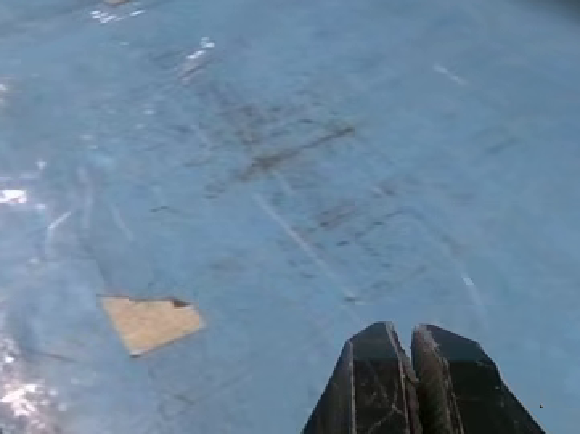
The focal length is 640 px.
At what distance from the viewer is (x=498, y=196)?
24.0cm

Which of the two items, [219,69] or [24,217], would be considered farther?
[219,69]

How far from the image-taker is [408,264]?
216mm

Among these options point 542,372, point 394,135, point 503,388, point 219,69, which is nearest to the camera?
point 503,388

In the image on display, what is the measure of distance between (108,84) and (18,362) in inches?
6.37

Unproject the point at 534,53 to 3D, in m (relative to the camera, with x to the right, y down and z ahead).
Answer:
(0.123, -0.081, 0.319)

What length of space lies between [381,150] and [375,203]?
3.4 centimetres

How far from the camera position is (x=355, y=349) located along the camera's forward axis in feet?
0.280

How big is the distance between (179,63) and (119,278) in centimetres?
14.6

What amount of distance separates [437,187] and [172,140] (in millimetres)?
114

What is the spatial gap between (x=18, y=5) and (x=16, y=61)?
2.70 inches

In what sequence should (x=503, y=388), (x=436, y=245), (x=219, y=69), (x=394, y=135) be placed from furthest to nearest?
(x=219, y=69) → (x=394, y=135) → (x=436, y=245) → (x=503, y=388)

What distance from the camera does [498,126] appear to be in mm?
274

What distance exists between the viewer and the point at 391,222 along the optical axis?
23.2cm

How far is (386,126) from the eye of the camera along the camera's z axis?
0.278 metres

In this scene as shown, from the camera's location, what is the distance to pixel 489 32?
338 mm

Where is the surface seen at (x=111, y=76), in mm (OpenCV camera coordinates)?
(-86, -68, 322)

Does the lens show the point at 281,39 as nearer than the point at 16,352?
No

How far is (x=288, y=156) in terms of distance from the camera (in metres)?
0.266

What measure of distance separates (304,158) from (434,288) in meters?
0.085

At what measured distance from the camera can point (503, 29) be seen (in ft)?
1.113

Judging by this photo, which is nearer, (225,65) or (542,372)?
(542,372)

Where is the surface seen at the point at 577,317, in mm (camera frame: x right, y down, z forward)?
(92, 32, 194)
